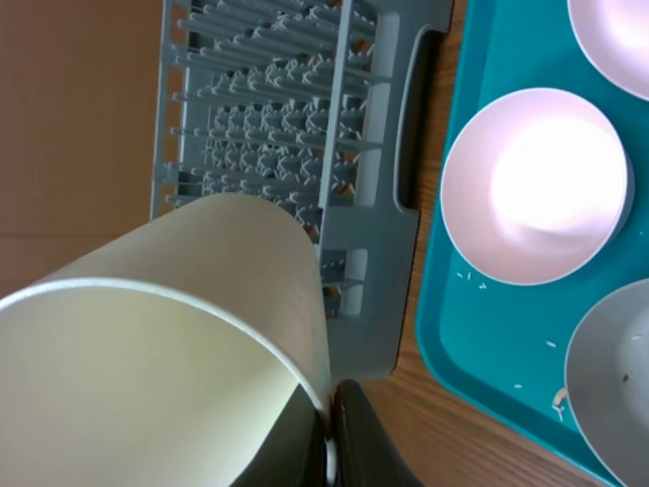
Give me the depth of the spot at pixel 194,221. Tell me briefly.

The z-distance from the camera to the spot at pixel 194,221 is 10.7 cm.

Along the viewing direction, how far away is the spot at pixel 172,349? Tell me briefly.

In this image, the depth of the spot at pixel 172,349 is roughly 13.2 cm.

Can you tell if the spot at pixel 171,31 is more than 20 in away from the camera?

yes

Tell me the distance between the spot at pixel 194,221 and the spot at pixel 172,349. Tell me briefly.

distance from the spot at pixel 194,221 to the spot at pixel 172,349 is roughly 4.7 cm

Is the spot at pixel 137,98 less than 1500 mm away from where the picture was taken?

yes

